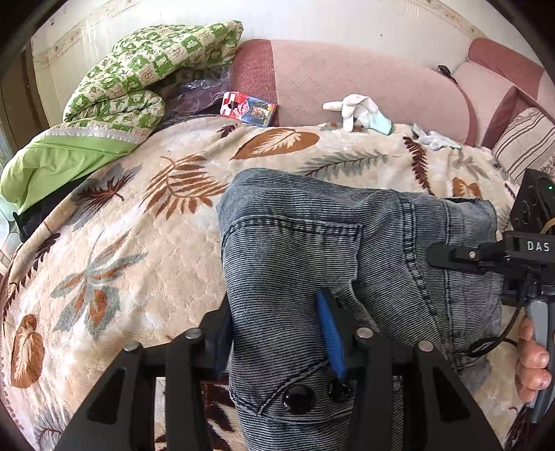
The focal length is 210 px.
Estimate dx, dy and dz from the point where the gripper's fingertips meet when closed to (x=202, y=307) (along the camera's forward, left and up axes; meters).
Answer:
(0.034, 0.062, -0.023)

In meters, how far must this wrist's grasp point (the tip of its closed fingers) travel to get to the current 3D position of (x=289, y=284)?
0.02

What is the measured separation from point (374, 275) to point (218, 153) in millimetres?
294

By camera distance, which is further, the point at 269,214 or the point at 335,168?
the point at 335,168

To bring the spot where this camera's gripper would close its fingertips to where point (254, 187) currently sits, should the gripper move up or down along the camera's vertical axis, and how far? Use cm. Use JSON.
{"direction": "up", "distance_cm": 7.1}

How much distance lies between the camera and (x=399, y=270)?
12.8 cm

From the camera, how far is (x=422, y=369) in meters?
0.05

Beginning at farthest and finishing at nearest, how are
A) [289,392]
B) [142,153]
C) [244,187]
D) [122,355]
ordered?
[142,153] > [244,187] > [289,392] > [122,355]

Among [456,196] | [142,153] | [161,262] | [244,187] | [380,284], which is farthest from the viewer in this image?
[142,153]

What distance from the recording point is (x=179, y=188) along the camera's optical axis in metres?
0.26

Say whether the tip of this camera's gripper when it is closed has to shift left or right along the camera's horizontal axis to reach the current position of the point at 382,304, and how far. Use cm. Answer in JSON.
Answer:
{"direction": "right", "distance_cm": 6.6}

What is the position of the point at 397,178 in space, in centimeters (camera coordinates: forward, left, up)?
(27.7, -18.4, 9.1)

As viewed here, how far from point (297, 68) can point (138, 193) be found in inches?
15.67

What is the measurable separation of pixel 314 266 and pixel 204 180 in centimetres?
21.0

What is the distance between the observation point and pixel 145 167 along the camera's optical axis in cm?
30.0

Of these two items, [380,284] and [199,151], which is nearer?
[380,284]

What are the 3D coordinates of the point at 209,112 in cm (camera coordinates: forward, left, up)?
(40.4, 15.2, 28.5)

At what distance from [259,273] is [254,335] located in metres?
0.03

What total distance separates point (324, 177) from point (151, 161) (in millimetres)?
290

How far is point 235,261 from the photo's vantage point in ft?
0.40

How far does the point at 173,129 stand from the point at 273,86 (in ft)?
0.74

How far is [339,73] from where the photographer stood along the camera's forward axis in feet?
1.16

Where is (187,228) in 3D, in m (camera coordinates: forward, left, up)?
(0.218, 0.097, 0.012)

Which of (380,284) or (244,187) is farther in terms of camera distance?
(244,187)

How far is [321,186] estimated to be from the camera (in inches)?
6.49

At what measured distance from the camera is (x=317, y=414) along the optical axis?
7.7cm

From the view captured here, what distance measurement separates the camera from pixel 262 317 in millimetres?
104
